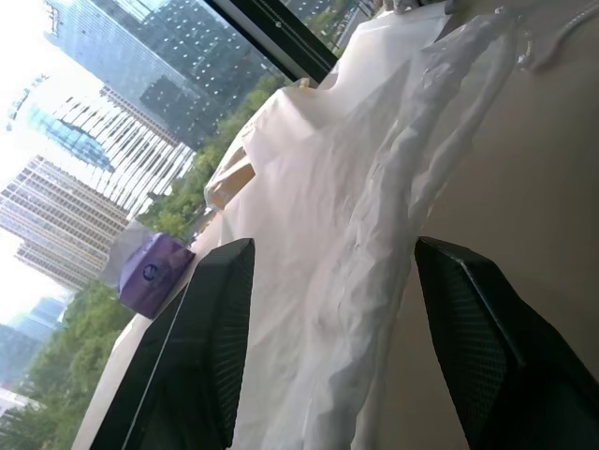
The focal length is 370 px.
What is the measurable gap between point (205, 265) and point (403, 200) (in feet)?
0.157

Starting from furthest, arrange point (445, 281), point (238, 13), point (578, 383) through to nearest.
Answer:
point (238, 13) > point (445, 281) > point (578, 383)

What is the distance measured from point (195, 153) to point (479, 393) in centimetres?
117.6

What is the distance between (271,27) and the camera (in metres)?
0.828

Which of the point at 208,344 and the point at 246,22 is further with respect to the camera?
the point at 246,22

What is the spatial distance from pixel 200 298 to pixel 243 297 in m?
0.015

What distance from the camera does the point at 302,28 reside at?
814 millimetres

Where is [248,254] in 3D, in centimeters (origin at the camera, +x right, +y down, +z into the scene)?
(-1.2, 0.6, 8.6)

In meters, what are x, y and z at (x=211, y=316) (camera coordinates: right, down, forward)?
(-0.015, 0.015, 0.064)

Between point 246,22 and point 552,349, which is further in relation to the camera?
point 246,22

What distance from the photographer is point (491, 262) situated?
0.243 feet

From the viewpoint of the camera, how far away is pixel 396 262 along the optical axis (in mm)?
83

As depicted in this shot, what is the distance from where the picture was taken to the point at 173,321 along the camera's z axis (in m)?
0.065

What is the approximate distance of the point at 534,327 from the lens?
61 mm

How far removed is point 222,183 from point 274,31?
1.545 ft

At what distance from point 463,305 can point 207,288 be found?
0.161ft

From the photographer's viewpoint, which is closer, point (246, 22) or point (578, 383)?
point (578, 383)

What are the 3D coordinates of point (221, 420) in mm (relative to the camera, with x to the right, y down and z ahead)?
(-14, 34, 64)

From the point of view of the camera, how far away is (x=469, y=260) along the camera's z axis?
0.244 feet

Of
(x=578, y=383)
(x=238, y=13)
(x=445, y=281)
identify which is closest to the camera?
(x=578, y=383)

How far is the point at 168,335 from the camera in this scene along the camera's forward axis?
0.061 m

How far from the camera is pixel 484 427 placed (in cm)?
6.3

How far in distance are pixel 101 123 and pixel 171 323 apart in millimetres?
1178
